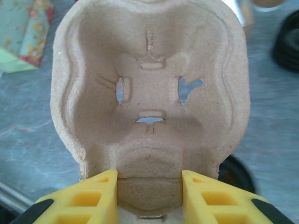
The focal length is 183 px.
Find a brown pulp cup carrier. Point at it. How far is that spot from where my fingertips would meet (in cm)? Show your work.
Where the fingertips would meet: pixel (152, 179), depth ≈ 9.3 cm
Brown pulp cup carrier: pixel (149, 79), depth ≈ 14.1 cm
Ahead = object depth − fingertip depth = 14.1 − 9.3 = 4.8 cm
Right of the fingertips ≈ -0.2 cm
Down from the fingertips ≈ -5.9 cm
Straight-line distance = √(ahead² + right² + down²) = √(4.8² + (-0.2)² + (-5.9)²) = 7.6 cm
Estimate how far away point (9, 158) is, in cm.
41.6
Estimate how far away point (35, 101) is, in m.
0.45
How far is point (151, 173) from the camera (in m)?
0.09
